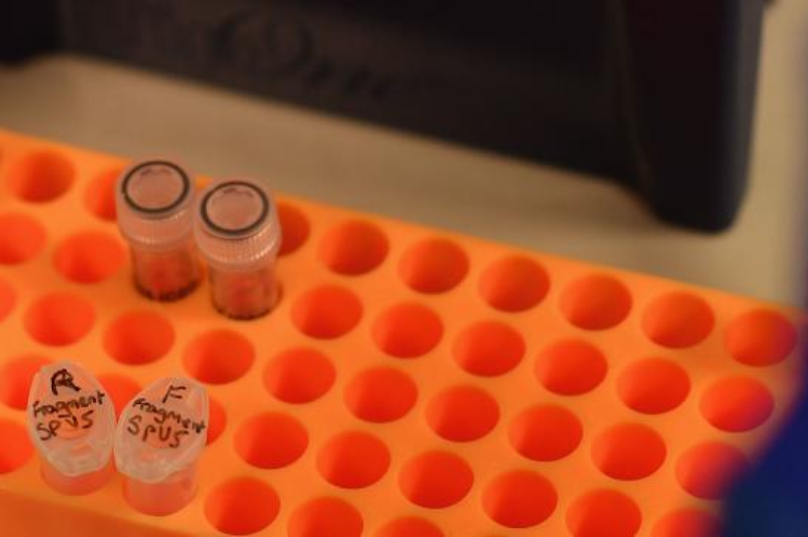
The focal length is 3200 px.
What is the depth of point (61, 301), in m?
0.50
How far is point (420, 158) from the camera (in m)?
0.54
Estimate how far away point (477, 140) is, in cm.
54.0
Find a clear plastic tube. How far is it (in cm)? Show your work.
Pixel: (158, 227)
Edge pixels: (148, 160), (170, 300)
Size in the image = √((170 − 148)² + (300 − 160)²) = 142 px
Physical size ≈ 2.2 cm
Distance from the camera = focal length × physical size / size in the image = 3200 × 2.2 / 142 = 49.6 cm
